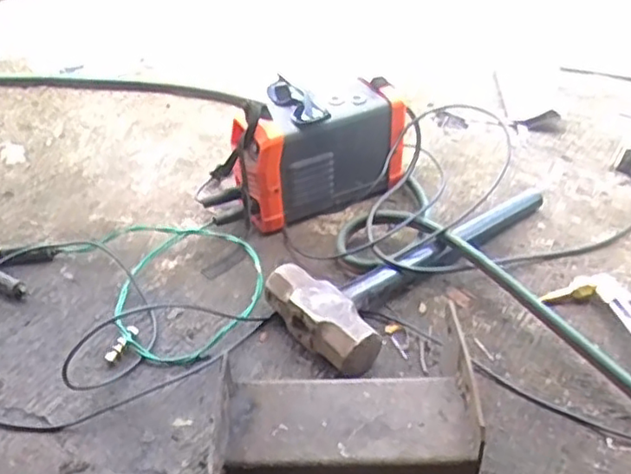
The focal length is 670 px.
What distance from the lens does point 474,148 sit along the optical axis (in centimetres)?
111.8

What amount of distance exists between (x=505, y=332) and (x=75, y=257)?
581mm

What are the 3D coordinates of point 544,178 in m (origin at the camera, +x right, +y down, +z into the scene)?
(0.356, -0.091, 1.047)

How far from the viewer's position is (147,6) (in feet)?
4.862

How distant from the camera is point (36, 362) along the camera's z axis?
2.642 ft

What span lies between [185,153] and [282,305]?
0.428 meters

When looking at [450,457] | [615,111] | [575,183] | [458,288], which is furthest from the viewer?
[615,111]

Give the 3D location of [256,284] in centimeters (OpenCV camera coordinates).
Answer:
(-7.6, 6.1, 86.4)

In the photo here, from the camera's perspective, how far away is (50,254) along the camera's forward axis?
3.069 ft

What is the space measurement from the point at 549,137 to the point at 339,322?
23.81 inches

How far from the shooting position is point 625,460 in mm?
671

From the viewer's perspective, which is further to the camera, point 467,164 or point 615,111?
point 615,111

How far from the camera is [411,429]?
615mm

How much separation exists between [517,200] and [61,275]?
0.643 metres

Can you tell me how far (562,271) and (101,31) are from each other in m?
1.048

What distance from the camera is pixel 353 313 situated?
30.20 inches

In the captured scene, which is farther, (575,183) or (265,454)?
(575,183)

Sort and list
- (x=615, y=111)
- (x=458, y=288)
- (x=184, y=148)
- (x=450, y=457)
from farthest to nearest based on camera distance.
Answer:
(x=615, y=111)
(x=184, y=148)
(x=458, y=288)
(x=450, y=457)

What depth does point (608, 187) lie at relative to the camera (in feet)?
3.328

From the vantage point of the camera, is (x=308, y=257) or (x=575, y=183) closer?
(x=308, y=257)

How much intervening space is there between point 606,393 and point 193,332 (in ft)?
1.590

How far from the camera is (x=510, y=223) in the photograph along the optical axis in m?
0.959

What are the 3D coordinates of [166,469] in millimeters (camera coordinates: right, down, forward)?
(-154, 240, 698)
